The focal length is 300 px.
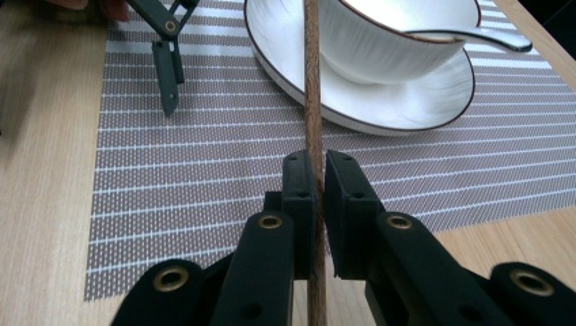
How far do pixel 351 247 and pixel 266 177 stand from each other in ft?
0.330

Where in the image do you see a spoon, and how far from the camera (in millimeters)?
[476, 37], 150 millimeters

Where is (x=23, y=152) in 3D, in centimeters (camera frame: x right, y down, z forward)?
(-13.3, -0.5, 14.8)

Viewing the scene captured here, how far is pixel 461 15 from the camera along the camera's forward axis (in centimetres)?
19.2

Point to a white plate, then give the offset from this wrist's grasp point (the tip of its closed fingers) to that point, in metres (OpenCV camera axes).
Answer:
[415, 107], offset (0.089, -0.048, 0.113)

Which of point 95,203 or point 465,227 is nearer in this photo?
point 95,203

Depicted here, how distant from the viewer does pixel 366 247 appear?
0.078 m

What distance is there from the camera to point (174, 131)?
0.175m

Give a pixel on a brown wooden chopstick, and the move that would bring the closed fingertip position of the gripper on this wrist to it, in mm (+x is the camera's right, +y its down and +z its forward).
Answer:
(313, 95), offset (1, -33, 3)

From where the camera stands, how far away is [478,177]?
0.216m

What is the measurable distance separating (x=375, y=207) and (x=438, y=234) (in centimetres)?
13.3

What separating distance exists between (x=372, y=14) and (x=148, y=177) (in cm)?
19.6

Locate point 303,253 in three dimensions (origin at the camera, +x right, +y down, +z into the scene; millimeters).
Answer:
(4, 24, 79)

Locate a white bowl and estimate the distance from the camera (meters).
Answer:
(379, 41), 0.159 meters

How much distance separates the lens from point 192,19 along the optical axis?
22.9 cm

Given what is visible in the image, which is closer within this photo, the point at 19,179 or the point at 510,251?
the point at 19,179

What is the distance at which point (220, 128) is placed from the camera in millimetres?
184

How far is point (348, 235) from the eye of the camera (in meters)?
0.078

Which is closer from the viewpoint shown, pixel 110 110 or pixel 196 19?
pixel 110 110

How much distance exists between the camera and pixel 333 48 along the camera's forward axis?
0.181 meters

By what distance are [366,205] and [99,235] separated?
4.98 inches
